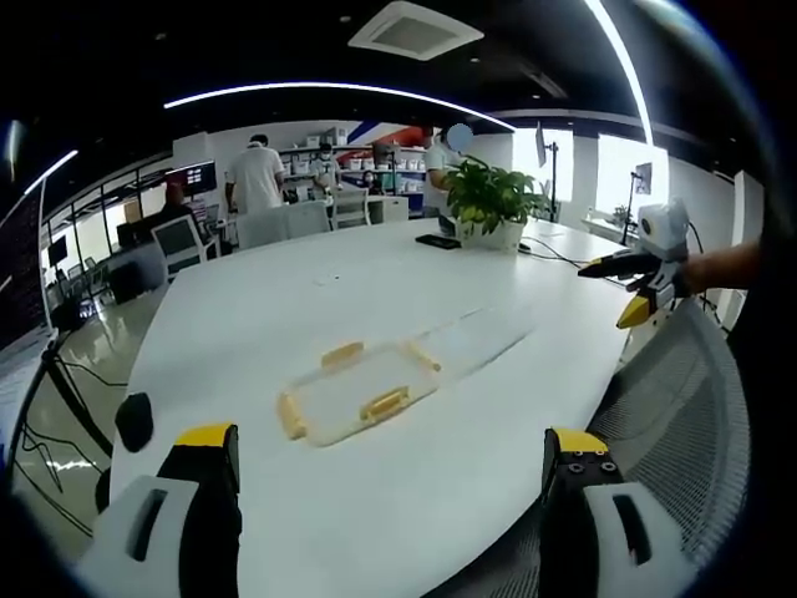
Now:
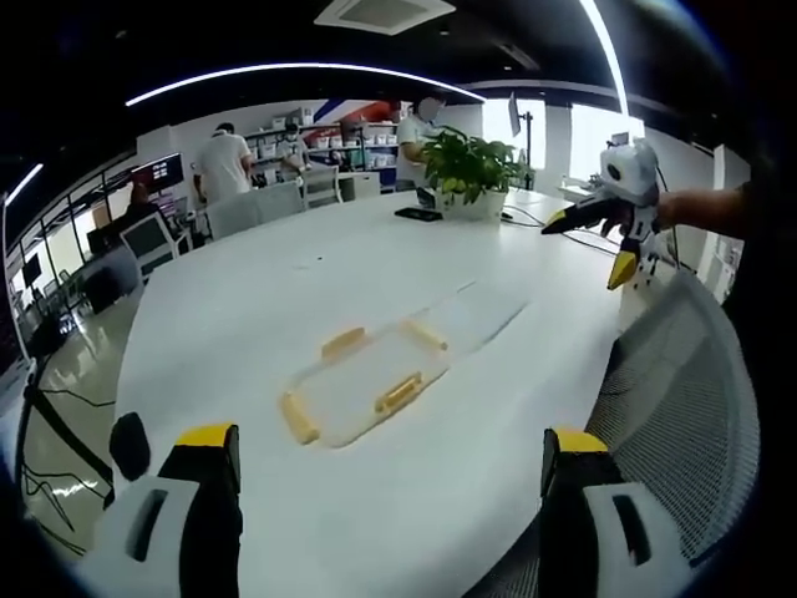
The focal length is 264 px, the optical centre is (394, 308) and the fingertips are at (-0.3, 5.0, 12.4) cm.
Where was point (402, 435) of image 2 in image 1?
[388, 442]
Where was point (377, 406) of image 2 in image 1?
[362, 414]
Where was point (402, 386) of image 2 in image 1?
[388, 397]
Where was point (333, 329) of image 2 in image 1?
[335, 341]
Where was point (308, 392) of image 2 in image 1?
[304, 397]
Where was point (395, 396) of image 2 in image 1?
[380, 406]
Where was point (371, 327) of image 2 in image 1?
[371, 343]
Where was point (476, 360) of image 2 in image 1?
[467, 383]
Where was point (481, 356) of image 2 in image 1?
[472, 380]
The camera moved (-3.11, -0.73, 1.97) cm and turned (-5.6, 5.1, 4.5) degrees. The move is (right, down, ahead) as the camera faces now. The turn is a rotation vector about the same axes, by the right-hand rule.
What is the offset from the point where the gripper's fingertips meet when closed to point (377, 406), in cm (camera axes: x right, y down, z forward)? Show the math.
Same point in image 1: (362, 414)
Lens distortion: small
Corrected for the turn = (362, 414) rotated by (5.6, -5.1, -4.5) degrees = (347, 389)
Shift in x = 347 - 377 = -30 px
Pixels from centre = 347 - 394 = -47 px
Depth = (focal length · move right - pixels from centre · move ahead) / shift = (264 · (-3.11) - (-47) · 1.97) / (-30) = (-821.04 - (-92.59)) / (-30) = -728.45 / (-30) = 24.3 cm
Right of the camera ≈ -1.6 cm
Down from the camera ≈ 9.5 cm
From the fingertips = (right, down, depth) - fingertips = (-1.6, 9.5, 24.3) - (-0.3, 5.0, 12.4) = (-1.3, 4.5, 11.9) cm
Would closing now pinch that exact spot? no
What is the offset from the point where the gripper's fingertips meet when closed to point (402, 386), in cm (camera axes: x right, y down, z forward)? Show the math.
Same point in image 1: (388, 397)
Lens distortion: small
Corrected for the turn = (388, 397) rotated by (5.6, -5.1, -4.5) degrees = (371, 371)
Shift in x = 371 - 402 = -31 px
Pixels from centre = 371 - 394 = -23 px
Depth = (focal length · move right - pixels from centre · move ahead) / shift = (264 · (-3.11) - (-23) · 1.97) / (-31) = (-821.04 - (-45.31)) / (-31) = -775.73 / (-31) = 25.0 cm
Right of the camera ≈ 0.8 cm
Down from the camera ≈ 7.7 cm
From the fingertips = (right, down, depth) - fingertips = (0.8, 7.7, 25.0) - (-0.3, 5.0, 12.4) = (1.1, 2.7, 12.6) cm
Would closing now pinch that exact spot? no
